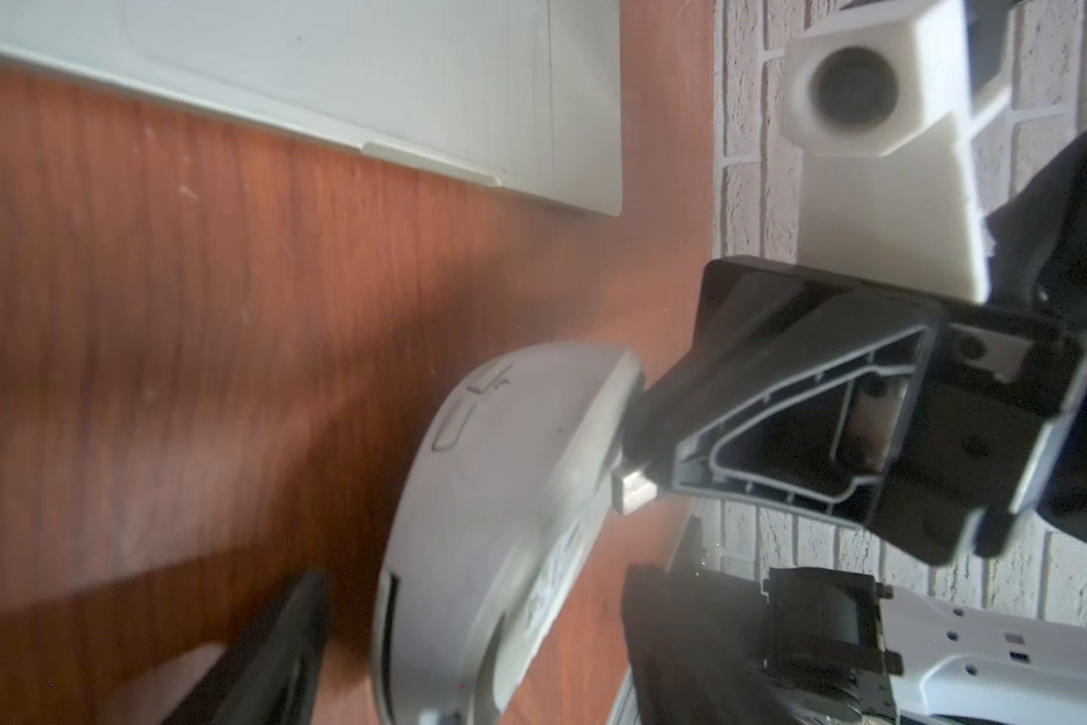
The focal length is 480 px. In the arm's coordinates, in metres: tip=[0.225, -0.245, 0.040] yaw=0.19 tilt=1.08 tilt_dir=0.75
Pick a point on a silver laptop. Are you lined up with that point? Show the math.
Silver laptop: at (383, 13)
Where the gripper would land, going straight down: (371, 546)
Offset right in the image: about -0.004 m
Offset up in the image: about 0.113 m
Image right, in the arm's axes = (cos(yaw), sin(yaw)) = (cos(0.19), sin(0.19)) = (0.982, 0.189)
Image up, in the arm's axes = (-sin(yaw), cos(yaw)) = (-0.189, 0.982)
Move = offset right * image right + offset up * image up = -0.004 * (0.982, 0.189) + 0.113 * (-0.189, 0.982) = (-0.025, 0.110) m
Target = tip + move = (0.225, -0.245) + (-0.025, 0.110) = (0.200, -0.135) m
Length of the move = sqrt((-0.025)^2 + 0.110^2) = 0.113 m
Lined up (within 0.02 m)? 0.113 >= 0.02, so no
